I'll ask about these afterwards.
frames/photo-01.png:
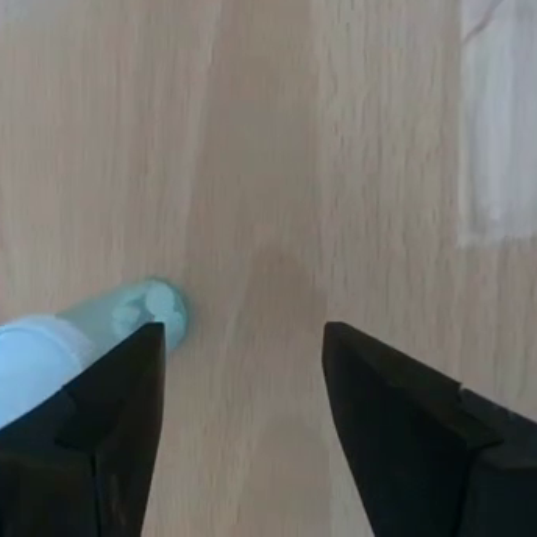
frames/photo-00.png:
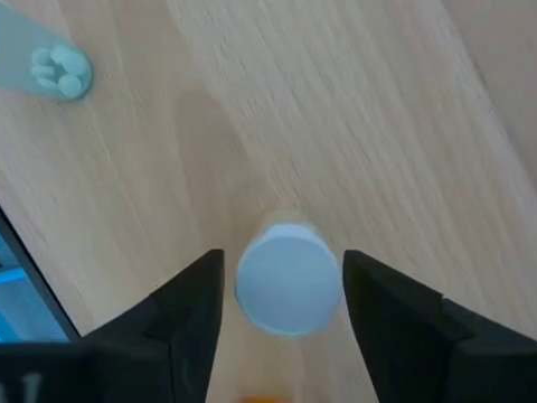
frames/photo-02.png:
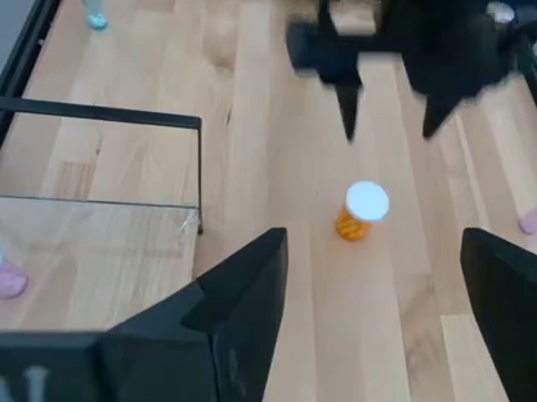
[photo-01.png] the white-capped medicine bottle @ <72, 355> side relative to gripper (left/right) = Left.
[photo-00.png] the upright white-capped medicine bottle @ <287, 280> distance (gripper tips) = 0.023 m.
